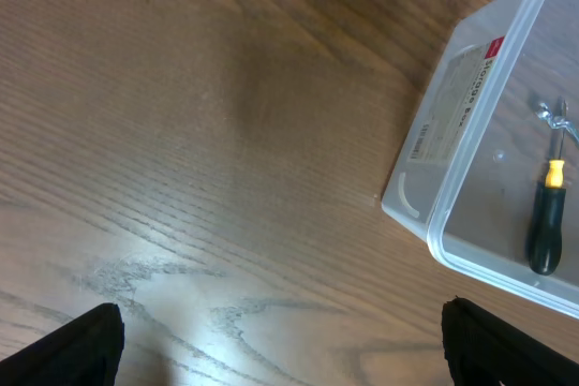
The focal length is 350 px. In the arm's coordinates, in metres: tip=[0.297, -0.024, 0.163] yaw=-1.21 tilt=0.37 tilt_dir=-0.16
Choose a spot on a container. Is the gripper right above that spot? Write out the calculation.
Container: pixel (535, 49)
Where the gripper would land: (249, 207)
Gap right in the image ≈ 0.236 m
Gap up in the image ≈ 0.129 m
Image right, in the arm's axes = (cos(yaw), sin(yaw)) = (cos(-1.21), sin(-1.21)) = (0.353, -0.936)
Image up, in the arm's axes = (-sin(yaw), cos(yaw)) = (0.936, 0.353)
Move = gap right × image right + gap up × image up = 0.236 × (0.353, -0.936) + 0.129 × (0.936, 0.353) = (0.204, -0.175) m
Goal = tip + move = (0.297, -0.024) + (0.204, -0.175) = (0.501, -0.199) m
Length of the move = √(0.204² + (-0.175)²) = 0.269 m
Lined up (within 0.02 m)? 0.269 ≥ 0.02, so no
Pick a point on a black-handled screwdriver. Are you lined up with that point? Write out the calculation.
Black-handled screwdriver: pixel (545, 231)
Where the gripper would land: (249, 207)
Gap right in the image ≈ 0.254 m
Gap up in the image ≈ -0.023 m
Image right, in the arm's axes = (cos(yaw), sin(yaw)) = (cos(-1.21), sin(-1.21)) = (0.353, -0.936)
Image up, in the arm's axes = (-sin(yaw), cos(yaw)) = (0.936, 0.353)
Move = gap right × image right + gap up × image up = 0.254 × (0.353, -0.936) + (-0.023) × (0.936, 0.353) = (0.068, -0.246) m
Goal = tip + move = (0.297, -0.024) + (0.068, -0.246) = (0.365, -0.270) m
Length of the move = √(0.068² + (-0.246)²) = 0.255 m
Lined up (within 0.02 m)? 0.255 ≥ 0.02, so no
